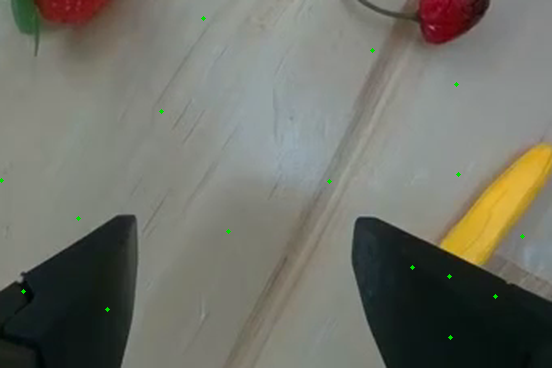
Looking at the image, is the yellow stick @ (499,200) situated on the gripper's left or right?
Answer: right
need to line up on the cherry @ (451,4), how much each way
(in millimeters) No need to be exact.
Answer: right: 65 millimetres; up: 42 millimetres
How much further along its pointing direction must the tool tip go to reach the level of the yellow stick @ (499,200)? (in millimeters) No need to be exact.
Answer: approx. 52 millimetres
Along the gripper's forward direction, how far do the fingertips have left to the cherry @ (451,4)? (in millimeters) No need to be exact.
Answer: approx. 65 millimetres
